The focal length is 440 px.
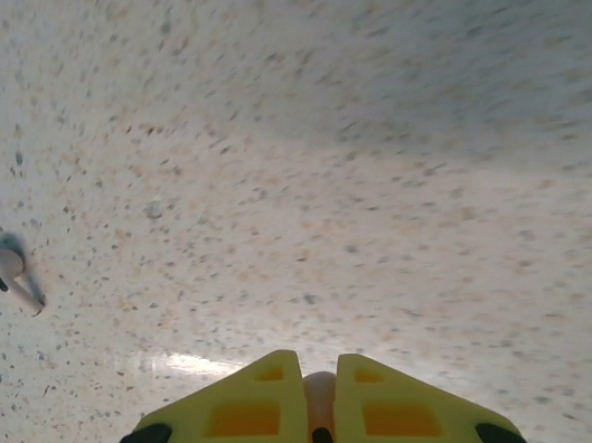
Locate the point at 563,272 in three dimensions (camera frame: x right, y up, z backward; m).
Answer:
(0.097, -0.018, -0.154)

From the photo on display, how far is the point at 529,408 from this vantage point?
0.542 feet

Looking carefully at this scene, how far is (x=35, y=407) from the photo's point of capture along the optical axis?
0.210 metres

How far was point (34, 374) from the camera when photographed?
20.7 cm

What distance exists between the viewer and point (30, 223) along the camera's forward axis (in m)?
0.194

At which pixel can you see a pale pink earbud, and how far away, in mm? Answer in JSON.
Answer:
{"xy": [319, 409], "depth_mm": 81}

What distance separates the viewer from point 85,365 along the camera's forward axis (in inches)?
7.91

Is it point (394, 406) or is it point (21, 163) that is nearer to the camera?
point (394, 406)

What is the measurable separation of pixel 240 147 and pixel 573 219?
125mm

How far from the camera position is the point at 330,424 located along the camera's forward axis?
0.083 metres

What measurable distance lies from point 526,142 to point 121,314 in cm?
17.6

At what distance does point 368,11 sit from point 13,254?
17.6 centimetres

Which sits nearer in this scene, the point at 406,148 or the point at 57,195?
the point at 406,148

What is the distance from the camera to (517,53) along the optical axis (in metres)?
0.145

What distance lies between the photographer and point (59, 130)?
18.3 centimetres

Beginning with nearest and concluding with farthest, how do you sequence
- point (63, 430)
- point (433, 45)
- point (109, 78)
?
point (433, 45) < point (109, 78) < point (63, 430)

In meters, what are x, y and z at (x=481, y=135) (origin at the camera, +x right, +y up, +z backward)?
(0.066, 0.030, -0.152)

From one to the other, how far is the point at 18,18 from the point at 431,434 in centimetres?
20.7
